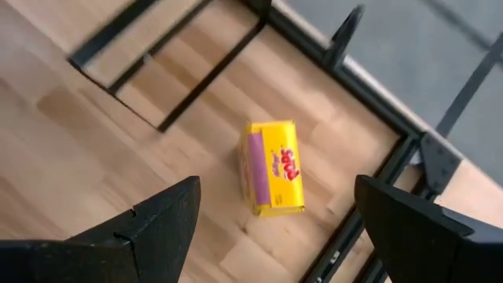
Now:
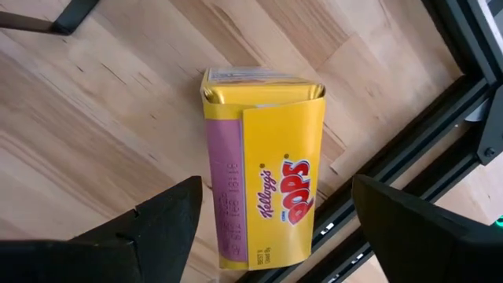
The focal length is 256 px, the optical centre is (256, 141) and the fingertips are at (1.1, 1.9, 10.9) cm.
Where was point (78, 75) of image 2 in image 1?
[162, 155]
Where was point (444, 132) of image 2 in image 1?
[398, 173]
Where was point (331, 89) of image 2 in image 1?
[315, 152]
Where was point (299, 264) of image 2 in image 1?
out of view
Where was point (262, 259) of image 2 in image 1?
[278, 201]
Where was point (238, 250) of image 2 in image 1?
[265, 196]
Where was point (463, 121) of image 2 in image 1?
[409, 164]
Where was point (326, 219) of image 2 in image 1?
[332, 248]
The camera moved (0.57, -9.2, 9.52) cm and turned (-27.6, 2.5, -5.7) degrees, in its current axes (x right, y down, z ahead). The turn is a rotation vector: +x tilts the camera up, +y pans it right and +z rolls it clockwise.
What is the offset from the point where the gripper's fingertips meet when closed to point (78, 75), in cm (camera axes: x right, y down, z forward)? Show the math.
In image 1: (162, 155)
Lens distortion: small
Without the rotation = (162, 155) rotated by (27.6, -2.5, 5.7) degrees = (144, 12)
Disparity in x = 144 - 78 = 66 px
Pixels from centre = 144 - 256 = -112 px
Depth = (focal length * move right - pixels from centre * move ahead) / disparity = (256 * 0.57 - (-112) * 9.52) / 66 = (145.92 - (-1066.24)) / 66 = 1212.16 / 66 = 18.4 cm
Right of the camera ~ -13.0 cm
Down from the camera ~ -4.9 cm
Offset = (right, down, depth) - fingertips = (-13.0, -4.9, 18.4) - (1.1, 1.9, 10.9) = (-14.1, -6.8, 7.5) cm
Between the fingers? no
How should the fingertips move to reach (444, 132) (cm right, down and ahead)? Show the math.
In image 1: (398, 173)
Lens distortion: small
Without the rotation = (398, 173) rotated by (27.6, -2.5, 5.7) degrees = (392, 61)
Disparity in y = 61 - 132 = -71 px
Pixels from centre = 61 - 141 = -80 px
Depth = (focal length * move down - pixels from centre * move ahead) / disparity = (256 * (-9.2) - (-80) * 9.52) / (-71) = (-2355.2 - (-761.6)) / (-71) = -1593.6 / (-71) = 22.4 cm
Right of the camera ~ 16.6 cm
Down from the camera ~ -0.8 cm
Offset = (right, down, depth) - fingertips = (16.6, -0.8, 22.4) - (1.1, 1.9, 10.9) = (15.5, -2.7, 11.5) cm
Between the fingers? no
